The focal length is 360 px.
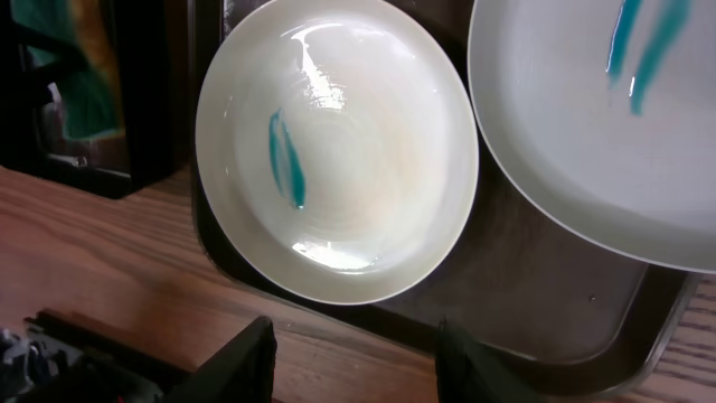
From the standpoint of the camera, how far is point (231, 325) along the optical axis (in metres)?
0.316

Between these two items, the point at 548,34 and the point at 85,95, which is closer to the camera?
the point at 548,34

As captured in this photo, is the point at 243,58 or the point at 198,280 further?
the point at 198,280

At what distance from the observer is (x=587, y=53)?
0.168 meters

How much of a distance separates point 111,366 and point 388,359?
29.6 centimetres

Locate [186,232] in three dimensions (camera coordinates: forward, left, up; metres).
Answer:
(0.310, 0.144, -0.027)

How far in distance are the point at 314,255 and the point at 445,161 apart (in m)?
0.112

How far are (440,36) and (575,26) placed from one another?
63 millimetres

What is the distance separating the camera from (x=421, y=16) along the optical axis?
19.3cm

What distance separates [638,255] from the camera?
156 millimetres

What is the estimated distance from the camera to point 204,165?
25.3 centimetres

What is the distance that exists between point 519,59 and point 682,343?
16.6cm

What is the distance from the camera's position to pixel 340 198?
0.772ft

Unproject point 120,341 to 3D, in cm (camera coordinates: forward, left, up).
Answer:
(39.6, 25.8, -15.6)

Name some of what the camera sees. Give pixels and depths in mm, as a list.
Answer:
- tray [526,302]: 209 mm
- smeared plate [336,147]: 228 mm

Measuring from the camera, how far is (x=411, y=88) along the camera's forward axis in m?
0.200

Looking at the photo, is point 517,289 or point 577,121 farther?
point 517,289

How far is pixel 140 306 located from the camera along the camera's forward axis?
0.364 meters
